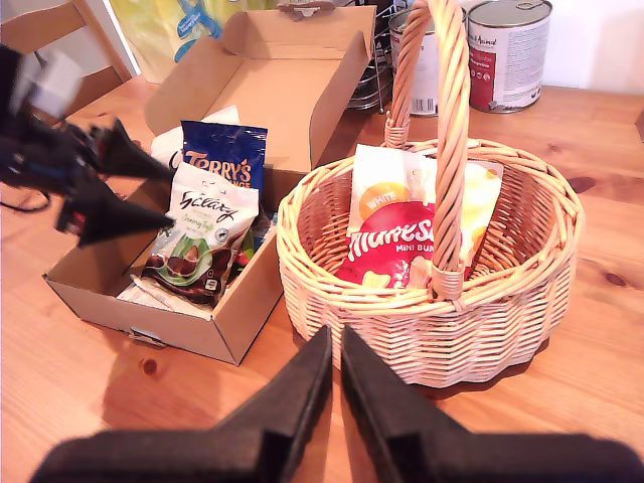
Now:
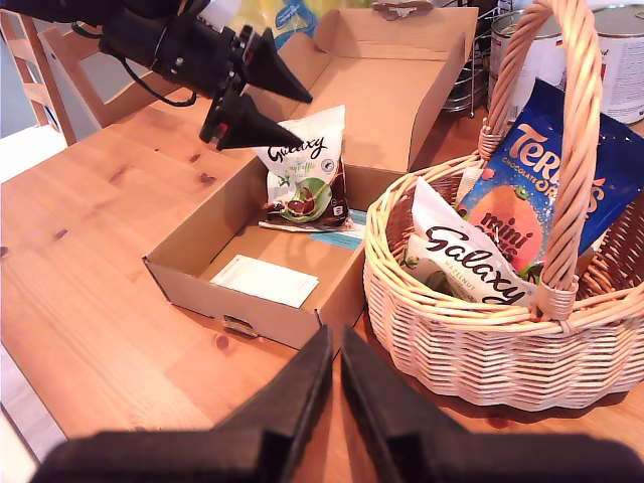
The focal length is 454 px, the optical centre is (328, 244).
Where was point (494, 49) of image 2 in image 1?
[394, 46]
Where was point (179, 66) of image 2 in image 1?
moved
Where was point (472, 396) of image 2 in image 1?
hidden
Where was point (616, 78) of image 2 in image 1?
[506, 66]
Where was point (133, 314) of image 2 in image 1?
[50, 350]
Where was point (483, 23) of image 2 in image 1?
[382, 21]
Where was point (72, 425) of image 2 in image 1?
out of view
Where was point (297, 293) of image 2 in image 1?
hidden
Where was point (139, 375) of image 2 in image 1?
[62, 414]
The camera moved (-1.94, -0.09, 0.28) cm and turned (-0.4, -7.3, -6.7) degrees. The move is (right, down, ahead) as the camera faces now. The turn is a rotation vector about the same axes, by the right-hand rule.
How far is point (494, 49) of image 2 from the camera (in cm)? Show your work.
Same point in image 1: (394, 46)
Lens distortion: small
Without the rotation = (394, 46) rotated by (0.4, 7.3, 6.7) degrees = (479, 49)
Parallax in x = 479 - 494 = -15 px
Pixels from centre = 479 - 328 = 151 px
Depth = (focal length · move right - pixels from centre · move ahead) / parallax = (454 · (-1.94) - 151 · 0.28) / (-15) = (-880.76 - 42.28) / (-15) = -923.04 / (-15) = 61.5 cm
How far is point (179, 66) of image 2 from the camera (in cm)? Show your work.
Same point in image 1: it moved, so can't triangulate
Estimated depth ≈ 40.5 cm
